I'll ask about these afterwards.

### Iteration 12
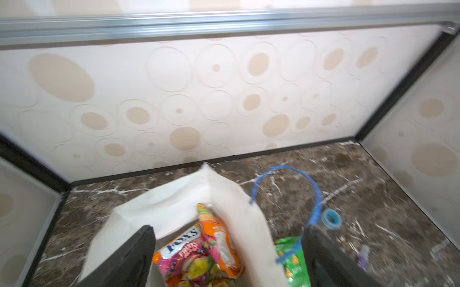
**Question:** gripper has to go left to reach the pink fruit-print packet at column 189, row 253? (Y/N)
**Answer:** Y.

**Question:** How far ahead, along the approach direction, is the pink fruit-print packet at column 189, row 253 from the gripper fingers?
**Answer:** Roughly 15.5 centimeters.


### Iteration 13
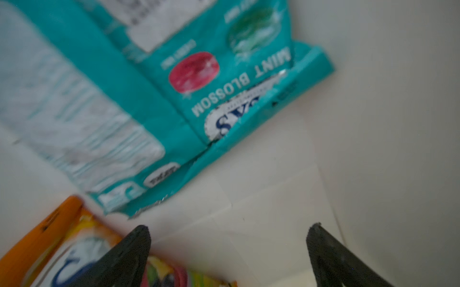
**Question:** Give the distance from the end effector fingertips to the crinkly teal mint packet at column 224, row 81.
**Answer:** Roughly 8.0 centimeters.

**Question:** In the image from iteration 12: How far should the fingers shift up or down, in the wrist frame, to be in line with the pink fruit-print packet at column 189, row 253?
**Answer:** Down: 27.5 centimeters.

